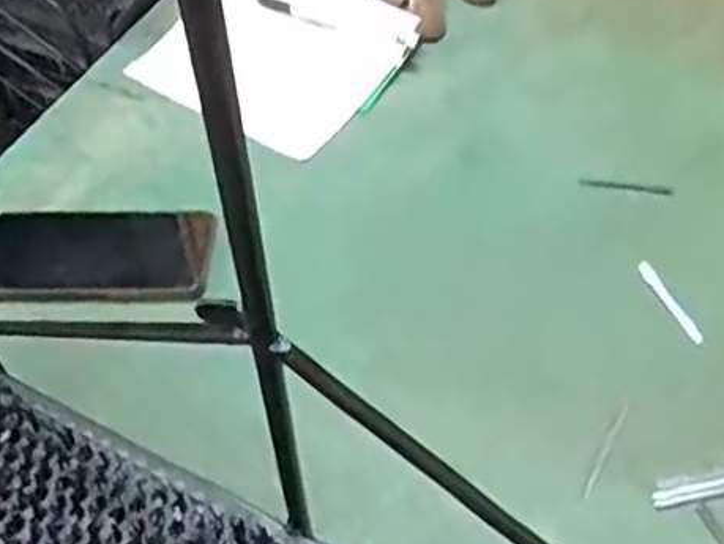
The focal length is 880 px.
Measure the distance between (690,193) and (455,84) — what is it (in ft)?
0.694

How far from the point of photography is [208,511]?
42.7cm

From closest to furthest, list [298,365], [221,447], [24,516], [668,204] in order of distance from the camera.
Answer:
[298,365] < [24,516] < [221,447] < [668,204]

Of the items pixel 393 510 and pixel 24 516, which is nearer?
pixel 24 516

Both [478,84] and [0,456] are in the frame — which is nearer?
[0,456]

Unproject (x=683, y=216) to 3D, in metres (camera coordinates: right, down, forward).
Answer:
(0.233, -0.040, 0.637)

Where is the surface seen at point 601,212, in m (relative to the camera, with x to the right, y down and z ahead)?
(0.178, -0.044, 0.652)

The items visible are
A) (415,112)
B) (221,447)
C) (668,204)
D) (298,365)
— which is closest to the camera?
(298,365)

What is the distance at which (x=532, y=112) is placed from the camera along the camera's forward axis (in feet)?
2.318

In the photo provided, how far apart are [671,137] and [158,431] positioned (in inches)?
17.26

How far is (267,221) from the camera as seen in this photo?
2.046 ft

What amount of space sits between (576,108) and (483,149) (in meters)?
0.083

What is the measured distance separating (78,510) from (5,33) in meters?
1.038

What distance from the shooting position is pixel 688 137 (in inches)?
26.79

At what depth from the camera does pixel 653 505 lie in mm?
492

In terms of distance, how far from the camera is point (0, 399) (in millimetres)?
469

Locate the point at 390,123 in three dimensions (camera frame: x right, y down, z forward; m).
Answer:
(0.023, -0.121, 0.716)

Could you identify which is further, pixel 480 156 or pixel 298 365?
pixel 480 156

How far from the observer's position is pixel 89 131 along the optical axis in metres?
0.727

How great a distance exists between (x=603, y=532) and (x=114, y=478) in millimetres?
256

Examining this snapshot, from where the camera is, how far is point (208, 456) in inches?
22.31

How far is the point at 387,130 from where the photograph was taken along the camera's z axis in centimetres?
71.1

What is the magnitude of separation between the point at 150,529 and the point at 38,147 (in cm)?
41.1
